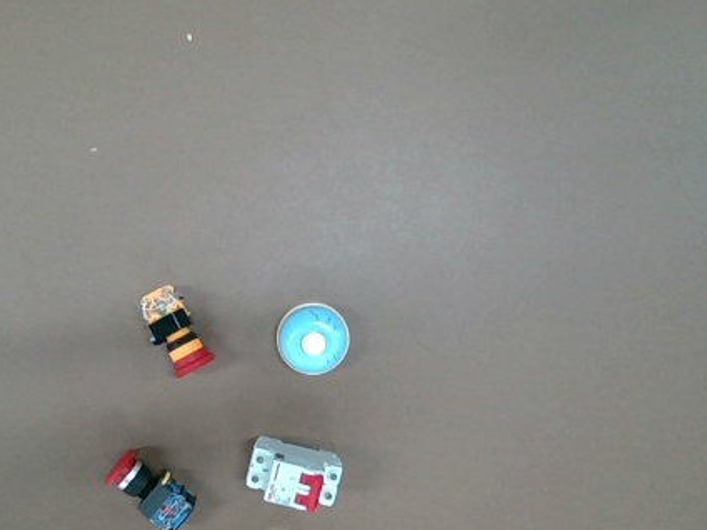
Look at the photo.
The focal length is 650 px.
- Please compute the straight-line distance between pixel x=242, y=289 and pixel x=446, y=200. Report lengths in mm. Roughly is fine. Reply in plain English.
- That's roughly 198 millimetres.
- What distance separates pixel x=366, y=524 from the camera? Report lengths in mm. Roughly is fine. Reply in plain English.
- It's 586 millimetres away.
- Looking at this photo, what's the depth of pixel x=432, y=272? Report lengths in mm. Roughly is fine. Reply in plain English.
- Roughly 592 millimetres from the viewpoint.
- How far is pixel x=446, y=200 from me, looking through this camera? Report lengths in mm. Roughly is fine. Reply in plain English.
- I'd say 593 millimetres.
- depth of pixel x=597, y=212
Report lengths in mm. Roughly is fine. Reply in plain English.
- The camera is 607 millimetres from pixel x=597, y=212.
- Give me the range from the camera to pixel x=327, y=155. Report lengths in mm. Roughly is fine. Reply in plain English.
- Its depth is about 582 millimetres.
- distance from camera to pixel x=242, y=289? Report lengths in mm. Roughly is fine. Reply in plain English.
- The depth is 574 millimetres.
